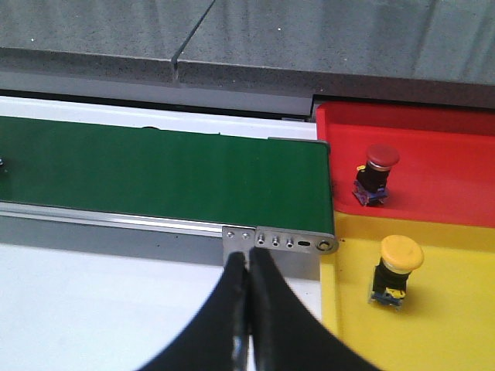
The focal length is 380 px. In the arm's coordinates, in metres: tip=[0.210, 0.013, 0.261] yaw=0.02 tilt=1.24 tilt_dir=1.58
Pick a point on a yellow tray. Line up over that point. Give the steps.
Yellow tray: at (442, 330)
Going straight down, the gripper lands: below the picture
Error right in the picture ≈ 0.178 m
Error up in the picture ≈ 0.118 m
Picture right, in the arm's axes = (cos(yaw), sin(yaw)) = (cos(0.02), sin(0.02)) = (1.000, 0.020)
Picture up, in the arm's axes = (-sin(yaw), cos(yaw)) = (-0.020, 1.000)
Move = error right * picture right + error up * picture up = 0.178 * (1.000, 0.020) + 0.118 * (-0.020, 1.000) = (0.176, 0.122) m
Target = tip + move = (0.210, 0.013) + (0.176, 0.122) = (0.386, 0.135) m
Distance to move = sqrt(0.176^2 + 0.122^2) = 0.214 m
Lined up already (within 0.02 m)? 0.214 >= 0.02, so no
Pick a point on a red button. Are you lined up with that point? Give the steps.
Red button: at (382, 154)
Going straight down, the gripper lands: below the picture
Error right in the picture ≈ 0.154 m
Error up in the picture ≈ 0.289 m
Picture right, in the arm's axes = (cos(yaw), sin(yaw)) = (cos(0.02), sin(0.02)) = (1.000, 0.020)
Picture up, in the arm's axes = (-sin(yaw), cos(yaw)) = (-0.020, 1.000)
Move = error right * picture right + error up * picture up = 0.154 * (1.000, 0.020) + 0.289 * (-0.020, 1.000) = (0.148, 0.292) m
Target = tip + move = (0.210, 0.013) + (0.148, 0.292) = (0.358, 0.305) m
Distance to move = sqrt(0.148^2 + 0.292^2) = 0.327 m
Lined up (within 0.02 m)? 0.327 >= 0.02, so no
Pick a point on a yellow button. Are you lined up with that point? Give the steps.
Yellow button: at (403, 254)
Going straight down, the gripper lands: below the picture
Error right in the picture ≈ 0.134 m
Error up in the picture ≈ 0.148 m
Picture right, in the arm's axes = (cos(yaw), sin(yaw)) = (cos(0.02), sin(0.02)) = (1.000, 0.020)
Picture up, in the arm's axes = (-sin(yaw), cos(yaw)) = (-0.020, 1.000)
Move = error right * picture right + error up * picture up = 0.134 * (1.000, 0.020) + 0.148 * (-0.020, 1.000) = (0.131, 0.151) m
Target = tip + move = (0.210, 0.013) + (0.131, 0.151) = (0.341, 0.164) m
Distance to move = sqrt(0.131^2 + 0.151^2) = 0.200 m
Lined up (within 0.02 m)? 0.200 >= 0.02, so no
